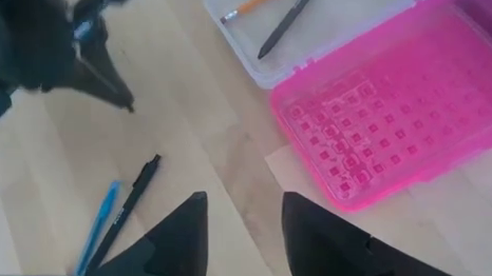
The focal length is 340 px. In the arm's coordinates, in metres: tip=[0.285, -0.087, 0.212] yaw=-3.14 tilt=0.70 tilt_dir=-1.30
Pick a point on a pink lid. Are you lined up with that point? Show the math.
Pink lid: pixel (399, 101)
Going straight down, the gripper lands at: (272, 245)
Offset right in the picture ≈ 0.125 m
Offset up in the picture ≈ 0.129 m
Picture right, in the arm's axes = (cos(yaw), sin(yaw)) = (cos(-3.14), sin(-3.14)) = (-1.000, -0.002)
Picture up, in the arm's axes = (-sin(yaw), cos(yaw)) = (0.002, -1.000)
Move = offset right * picture right + offset up * picture up = 0.125 * (-1.000, -0.002) + 0.129 * (0.002, -1.000) = (-0.125, -0.129) m
Target = tip + move = (0.285, -0.087) + (-0.125, -0.129) = (0.160, -0.216) m
Distance to move = sqrt((-0.125)^2 + (-0.129)^2) = 0.180 m
Lined up (within 0.02 m)? 0.180 >= 0.02, so no
